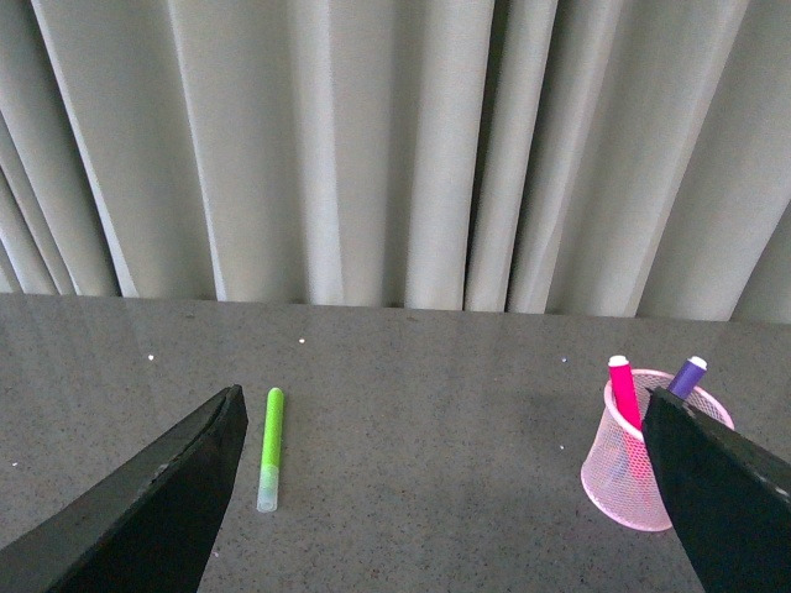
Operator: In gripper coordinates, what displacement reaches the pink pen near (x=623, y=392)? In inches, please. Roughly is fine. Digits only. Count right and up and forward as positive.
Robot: 6, -7, 8
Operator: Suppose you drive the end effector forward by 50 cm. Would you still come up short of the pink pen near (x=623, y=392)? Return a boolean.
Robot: false
